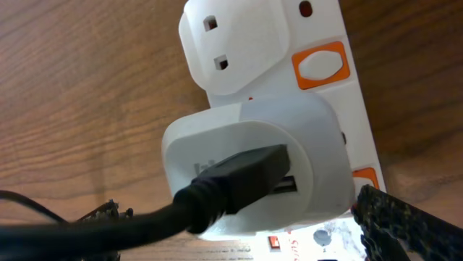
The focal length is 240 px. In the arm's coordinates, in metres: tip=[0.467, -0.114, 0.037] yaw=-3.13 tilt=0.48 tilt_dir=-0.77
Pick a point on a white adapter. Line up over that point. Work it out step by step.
White adapter: pixel (228, 130)
Spot straight below the gripper: (228, 215)
Error right in the image ≈ 0.005 m
Error up in the image ≈ 0.036 m
Image right, in the arm's axes = (cos(yaw), sin(yaw)) = (cos(-3.13), sin(-3.13)) = (-1.000, -0.012)
Image up, in the arm's axes = (-sin(yaw), cos(yaw)) = (0.012, -1.000)
Move = error right × image right + error up × image up = 0.005 × (-1.000, -0.012) + 0.036 × (0.012, -1.000) = (-0.005, -0.036) m
Goal = tip + move = (0.467, -0.114) + (-0.005, -0.036) = (0.462, -0.150) m
Length of the move = √((-0.005)² + (-0.036)²) = 0.036 m
Lined up already (within 0.02 m)? 0.036 ≥ 0.02, so no
